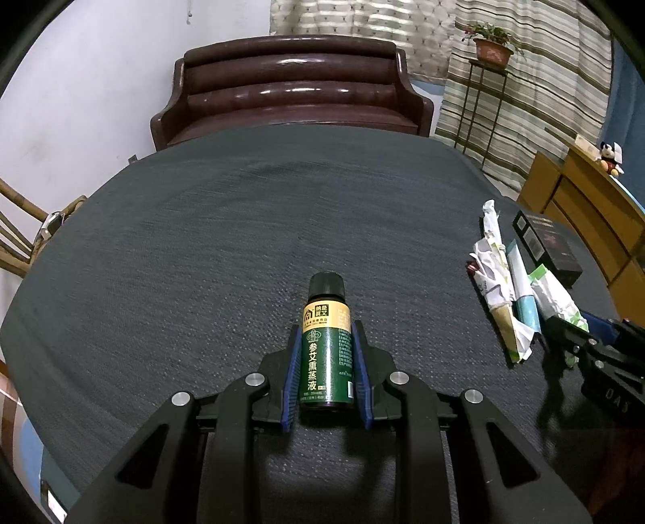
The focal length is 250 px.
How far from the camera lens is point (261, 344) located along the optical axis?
0.13 metres

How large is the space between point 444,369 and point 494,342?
4.6cm

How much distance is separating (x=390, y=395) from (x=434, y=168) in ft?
1.19

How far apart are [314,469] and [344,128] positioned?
486mm

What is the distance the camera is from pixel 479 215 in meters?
0.22

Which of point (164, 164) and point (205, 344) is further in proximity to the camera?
point (164, 164)

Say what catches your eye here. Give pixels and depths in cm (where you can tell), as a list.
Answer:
- brown leather armchair [290, 88]: 144.0 cm
- bamboo chair [15, 241]
- small green bottle [327, 350]: 9.9 cm
- dark tablecloth [201, 262]: 16.3 cm

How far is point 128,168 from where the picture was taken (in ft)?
1.00

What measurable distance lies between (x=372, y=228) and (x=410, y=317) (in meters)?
0.08

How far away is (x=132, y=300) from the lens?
0.446ft

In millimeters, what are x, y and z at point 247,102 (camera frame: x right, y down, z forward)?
(-574, -1227, 1428)

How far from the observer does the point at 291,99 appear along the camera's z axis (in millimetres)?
1474

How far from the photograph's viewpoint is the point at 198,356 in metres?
0.12

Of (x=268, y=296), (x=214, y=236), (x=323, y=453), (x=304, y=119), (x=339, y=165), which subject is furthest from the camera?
(x=304, y=119)

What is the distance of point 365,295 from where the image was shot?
152mm

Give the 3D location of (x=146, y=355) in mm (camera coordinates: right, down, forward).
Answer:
(-107, 50, 112)

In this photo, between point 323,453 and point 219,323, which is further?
point 219,323

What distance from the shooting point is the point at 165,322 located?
12.9cm
